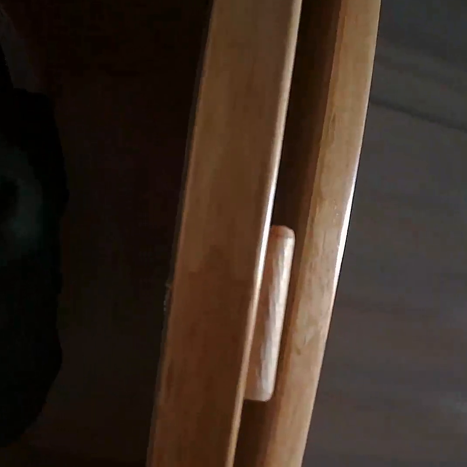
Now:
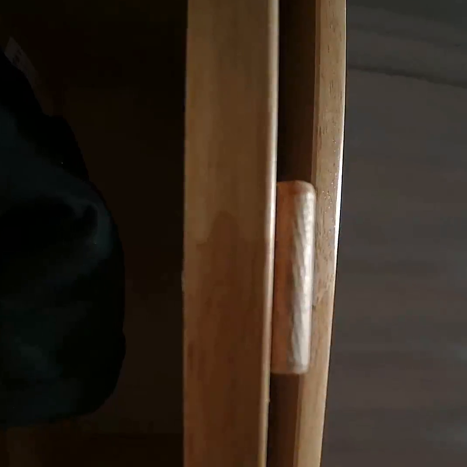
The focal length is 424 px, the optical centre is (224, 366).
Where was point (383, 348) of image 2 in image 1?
[368, 392]
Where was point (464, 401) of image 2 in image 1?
[445, 455]
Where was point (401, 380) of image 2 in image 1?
[384, 427]
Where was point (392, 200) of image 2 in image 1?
[395, 242]
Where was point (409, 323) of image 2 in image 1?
[397, 369]
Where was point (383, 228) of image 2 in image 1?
[383, 269]
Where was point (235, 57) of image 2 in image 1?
moved
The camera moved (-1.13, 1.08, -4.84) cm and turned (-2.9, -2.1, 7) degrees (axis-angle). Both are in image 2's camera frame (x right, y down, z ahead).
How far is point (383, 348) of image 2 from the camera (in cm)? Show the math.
Same point in image 1: (368, 392)
Lens distortion: small
Without the rotation = (368, 392) rotated by (2.9, 2.1, -7) degrees = (386, 352)
Shift in y = 352 - 348 = 4 px, too small to triangulate
Depth ≈ 110.4 cm
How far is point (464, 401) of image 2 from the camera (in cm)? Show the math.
Same point in image 1: (445, 455)
Lens distortion: too large to triangulate
Depth ≈ 116.9 cm
